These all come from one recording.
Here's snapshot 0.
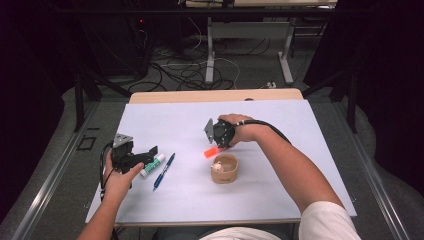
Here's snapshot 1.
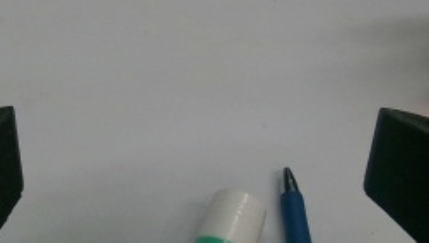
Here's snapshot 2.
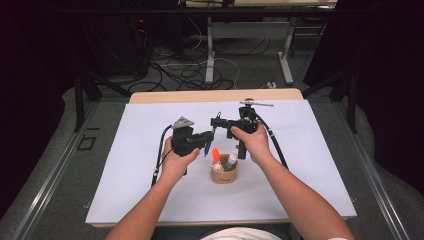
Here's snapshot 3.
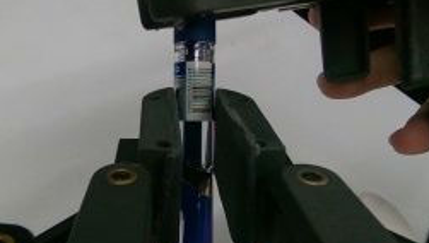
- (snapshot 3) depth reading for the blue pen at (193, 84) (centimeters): 9.1
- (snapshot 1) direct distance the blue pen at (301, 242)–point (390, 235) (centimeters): 5.5
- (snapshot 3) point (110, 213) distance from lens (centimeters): 6.1
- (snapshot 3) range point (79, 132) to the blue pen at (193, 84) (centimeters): 18.0
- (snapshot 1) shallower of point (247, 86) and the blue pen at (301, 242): blue pen at (301, 242)
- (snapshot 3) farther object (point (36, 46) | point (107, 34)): point (107, 34)
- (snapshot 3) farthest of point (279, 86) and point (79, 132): point (279, 86)
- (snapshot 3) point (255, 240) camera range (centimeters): 8.7
